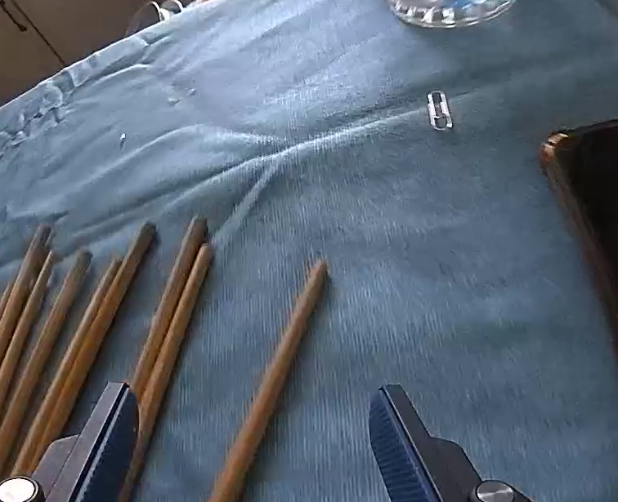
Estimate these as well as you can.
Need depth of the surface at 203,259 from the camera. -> 0.20 m
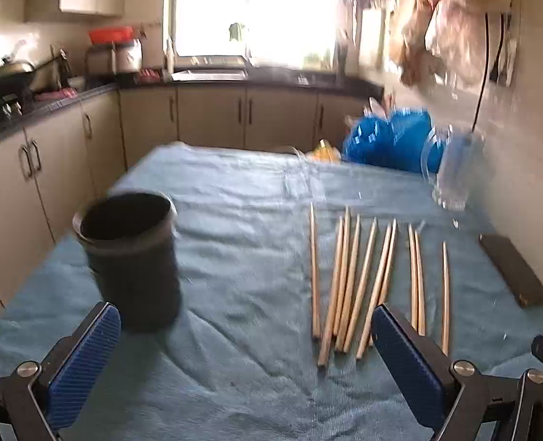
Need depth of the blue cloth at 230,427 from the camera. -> 0.17 m
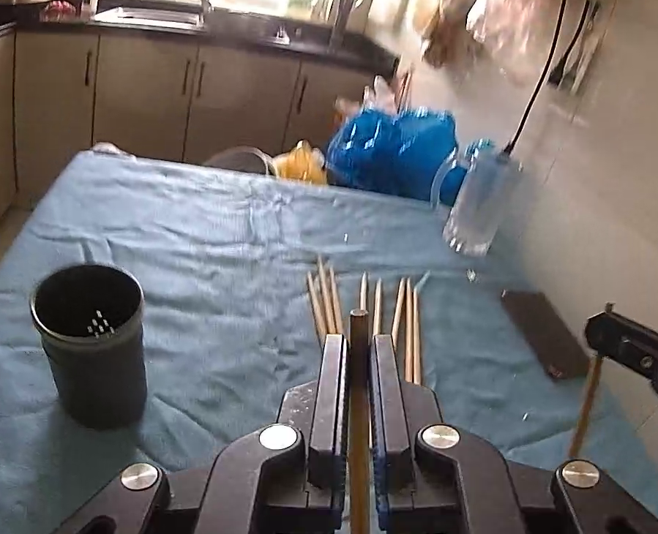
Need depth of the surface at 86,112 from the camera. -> 1.40 m
